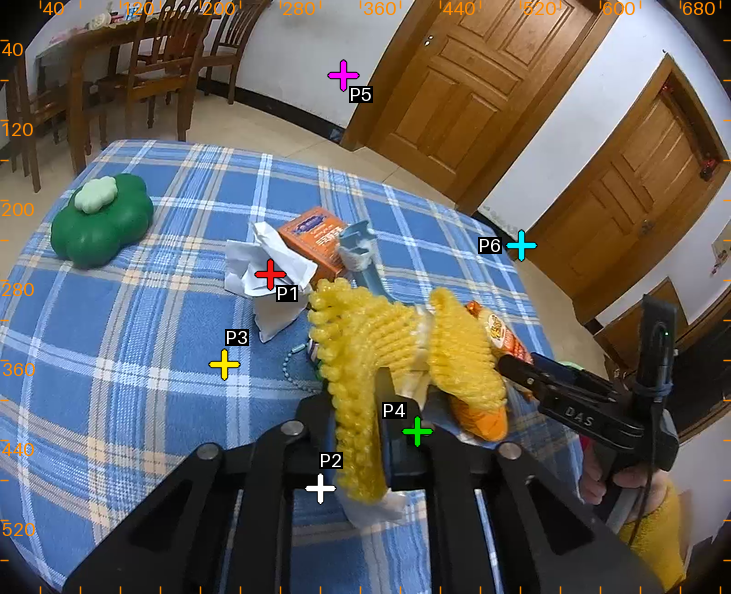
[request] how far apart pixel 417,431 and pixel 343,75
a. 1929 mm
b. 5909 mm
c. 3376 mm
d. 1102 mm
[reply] a
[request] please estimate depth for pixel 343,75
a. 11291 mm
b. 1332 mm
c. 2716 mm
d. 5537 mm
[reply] b
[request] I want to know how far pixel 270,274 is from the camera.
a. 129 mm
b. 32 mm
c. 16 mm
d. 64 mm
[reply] a
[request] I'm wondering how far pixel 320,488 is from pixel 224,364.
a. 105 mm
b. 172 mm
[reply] a
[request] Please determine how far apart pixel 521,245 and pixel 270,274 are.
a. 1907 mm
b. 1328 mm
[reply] a
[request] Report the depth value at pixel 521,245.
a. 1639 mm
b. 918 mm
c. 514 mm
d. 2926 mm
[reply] a
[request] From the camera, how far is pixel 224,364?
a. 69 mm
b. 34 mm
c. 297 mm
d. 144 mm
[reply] d
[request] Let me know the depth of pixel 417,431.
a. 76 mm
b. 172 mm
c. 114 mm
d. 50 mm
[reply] a
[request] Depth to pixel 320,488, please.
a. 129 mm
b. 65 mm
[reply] b
